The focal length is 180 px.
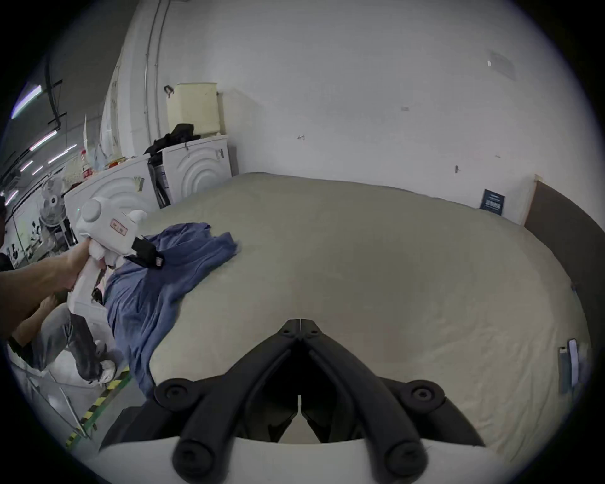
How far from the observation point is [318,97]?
84.7 cm

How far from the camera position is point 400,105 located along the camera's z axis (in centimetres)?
67.6

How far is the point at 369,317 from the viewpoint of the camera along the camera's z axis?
262 millimetres

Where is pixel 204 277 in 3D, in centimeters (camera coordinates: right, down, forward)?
(-21.7, 7.7, 35.1)

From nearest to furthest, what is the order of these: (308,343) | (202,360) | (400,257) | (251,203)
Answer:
(308,343) → (202,360) → (400,257) → (251,203)

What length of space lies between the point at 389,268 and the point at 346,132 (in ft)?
2.924

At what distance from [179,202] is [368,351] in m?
1.049

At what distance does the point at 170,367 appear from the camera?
0.179 meters

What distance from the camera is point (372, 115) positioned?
77.9 cm

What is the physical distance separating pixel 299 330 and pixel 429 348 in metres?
0.249

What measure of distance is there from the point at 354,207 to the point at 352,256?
0.299m

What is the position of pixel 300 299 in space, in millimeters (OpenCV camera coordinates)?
(-4, 99, 304)

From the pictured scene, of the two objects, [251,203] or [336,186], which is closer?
[251,203]

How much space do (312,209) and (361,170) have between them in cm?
56.8

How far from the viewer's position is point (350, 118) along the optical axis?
84.4cm

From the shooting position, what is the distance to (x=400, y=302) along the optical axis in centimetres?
27.9

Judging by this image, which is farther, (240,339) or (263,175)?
(263,175)

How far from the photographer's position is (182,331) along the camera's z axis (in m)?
0.237

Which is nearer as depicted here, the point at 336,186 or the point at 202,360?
the point at 202,360

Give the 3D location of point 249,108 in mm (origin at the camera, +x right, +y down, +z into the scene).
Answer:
(-400, -1004, 1064)

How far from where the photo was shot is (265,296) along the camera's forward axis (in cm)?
31.1

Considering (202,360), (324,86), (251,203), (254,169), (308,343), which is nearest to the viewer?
(308,343)

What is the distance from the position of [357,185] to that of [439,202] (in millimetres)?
445
